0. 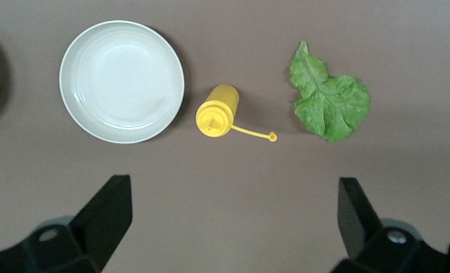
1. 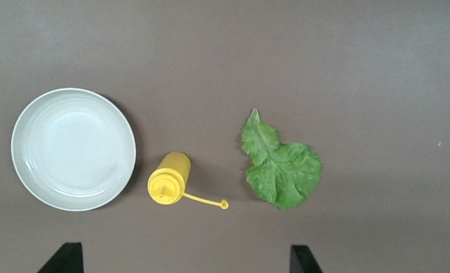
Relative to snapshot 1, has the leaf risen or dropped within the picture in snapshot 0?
risen
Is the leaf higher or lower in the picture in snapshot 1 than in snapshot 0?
lower
